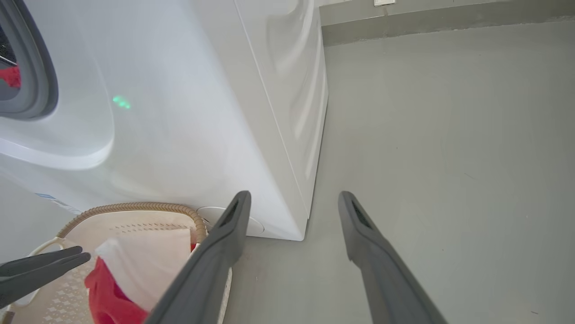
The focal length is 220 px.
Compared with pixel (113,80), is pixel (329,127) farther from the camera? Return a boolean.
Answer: true
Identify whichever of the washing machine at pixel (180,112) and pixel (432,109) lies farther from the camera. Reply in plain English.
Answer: Pixel (432,109), it's more distant.
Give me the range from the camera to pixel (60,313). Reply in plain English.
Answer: Maybe 30.8 cm.
